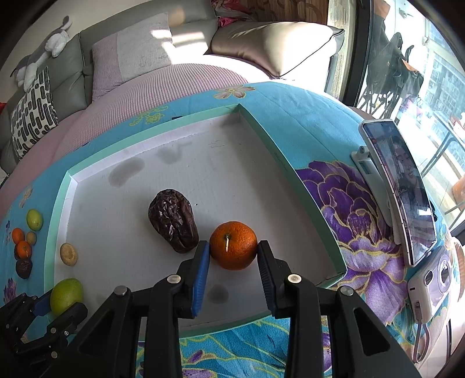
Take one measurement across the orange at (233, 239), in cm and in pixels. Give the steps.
Physical span ≈ 3.4 cm
Opposite edges: (233, 221), (233, 269)
Span in pixels = 269 - 221 = 48 px
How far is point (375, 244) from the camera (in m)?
0.125
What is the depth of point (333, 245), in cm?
11.2
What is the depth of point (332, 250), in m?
0.114
